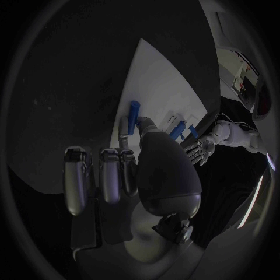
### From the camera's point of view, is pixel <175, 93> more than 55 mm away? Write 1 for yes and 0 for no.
1

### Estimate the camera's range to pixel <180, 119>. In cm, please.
About 19.9 cm.

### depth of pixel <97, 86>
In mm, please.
About 81 mm from the camera.

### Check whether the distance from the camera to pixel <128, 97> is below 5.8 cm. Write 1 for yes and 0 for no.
0

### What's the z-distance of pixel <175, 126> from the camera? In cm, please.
That's 20.5 cm.

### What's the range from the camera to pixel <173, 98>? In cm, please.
It's 14.2 cm away.

